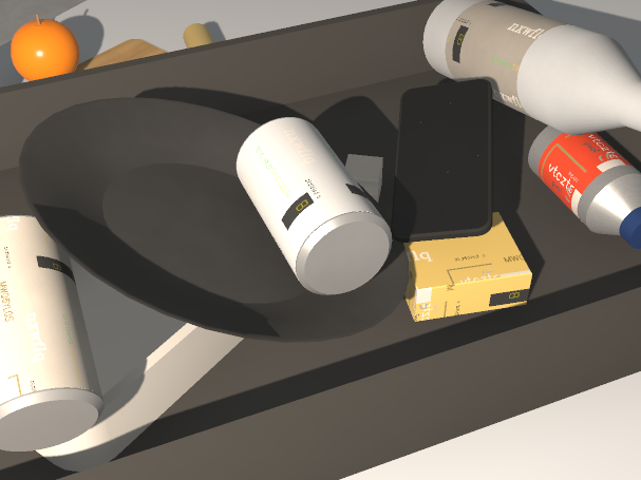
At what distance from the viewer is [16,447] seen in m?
0.511

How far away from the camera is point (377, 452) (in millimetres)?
564

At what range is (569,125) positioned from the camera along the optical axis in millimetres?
692

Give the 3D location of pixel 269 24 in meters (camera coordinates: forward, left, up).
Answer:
(0.987, 0.053, 0.225)

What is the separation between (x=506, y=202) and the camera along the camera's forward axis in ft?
2.496

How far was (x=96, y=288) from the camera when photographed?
2.240ft

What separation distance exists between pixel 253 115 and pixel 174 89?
8.0cm

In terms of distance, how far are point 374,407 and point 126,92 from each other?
39.3 centimetres

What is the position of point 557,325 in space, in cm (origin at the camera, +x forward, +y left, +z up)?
(55.9, -14.0, -5.1)

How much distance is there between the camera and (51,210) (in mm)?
556

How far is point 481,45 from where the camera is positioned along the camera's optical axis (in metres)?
0.761

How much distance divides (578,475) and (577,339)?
0.082 meters

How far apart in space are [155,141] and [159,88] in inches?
5.38

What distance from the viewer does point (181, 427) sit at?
59.2 cm

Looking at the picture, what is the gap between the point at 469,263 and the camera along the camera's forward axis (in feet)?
2.165

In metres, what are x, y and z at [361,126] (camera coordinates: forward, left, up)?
(0.842, -0.037, 0.102)
